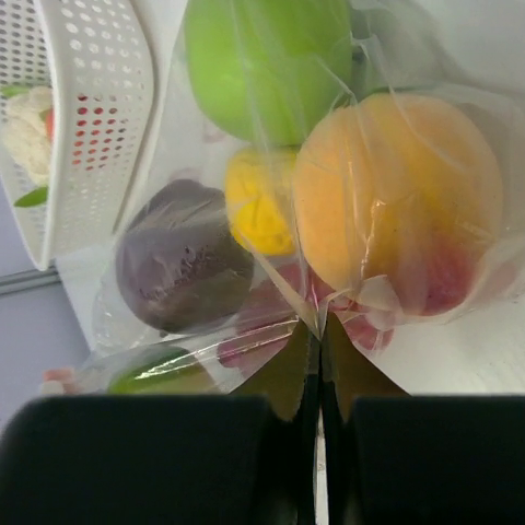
(1) how wide would u say the yellow-orange fruit located at x=398, y=190 is
Reply in plain English.
Solution: The width of the yellow-orange fruit located at x=398, y=190 is 74 mm.
(2) Does the yellow-orange fruit located at x=398, y=190 or the green apple located at x=269, y=60 sit farther from the camera? Reply in plain English.
Solution: Of the yellow-orange fruit located at x=398, y=190 and the green apple located at x=269, y=60, the one sitting further away is the green apple.
(3) The green apple located at x=269, y=60 and the yellow-orange fruit located at x=398, y=190: distance? Reply in plain English.
Solution: The straight-line distance between the green apple located at x=269, y=60 and the yellow-orange fruit located at x=398, y=190 is 83 mm.
